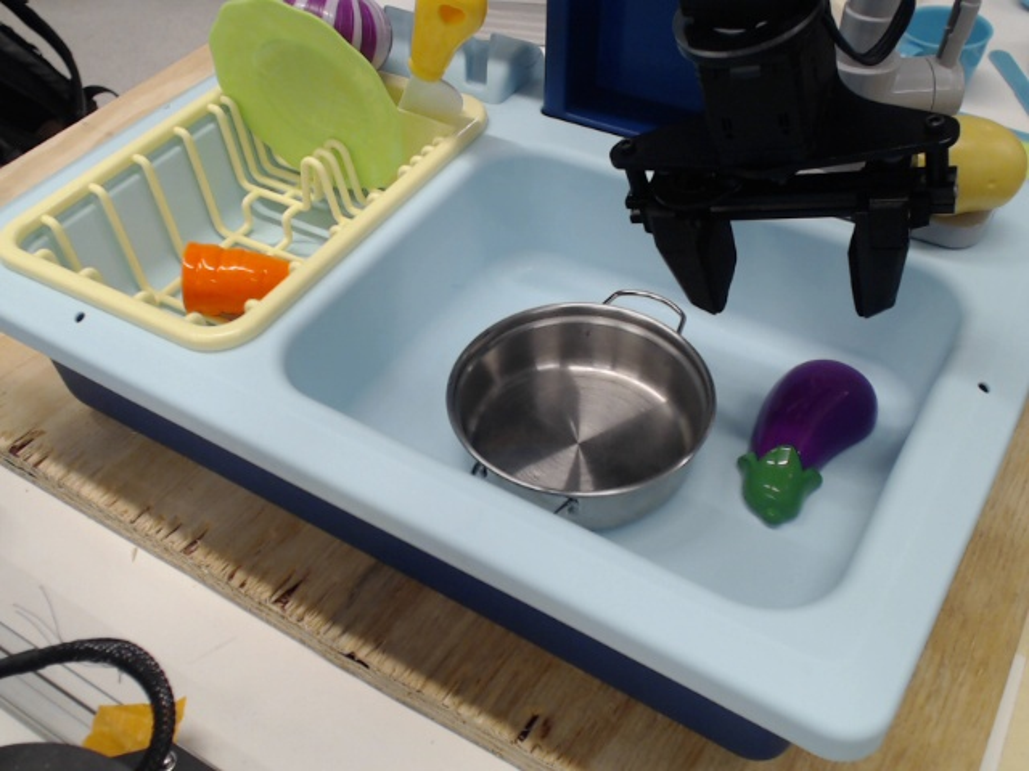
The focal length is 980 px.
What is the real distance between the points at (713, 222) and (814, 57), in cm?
7.3
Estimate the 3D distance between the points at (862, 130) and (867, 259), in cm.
4.0
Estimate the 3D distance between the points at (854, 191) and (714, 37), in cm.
7.0
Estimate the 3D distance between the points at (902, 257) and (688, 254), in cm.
6.7
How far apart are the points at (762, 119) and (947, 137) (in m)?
0.050
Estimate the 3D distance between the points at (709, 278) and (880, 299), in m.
0.055
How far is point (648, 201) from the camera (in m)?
0.325
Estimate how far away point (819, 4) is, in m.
0.252
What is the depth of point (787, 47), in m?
0.251
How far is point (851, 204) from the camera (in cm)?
29.8
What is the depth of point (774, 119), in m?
0.275
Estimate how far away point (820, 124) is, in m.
0.289
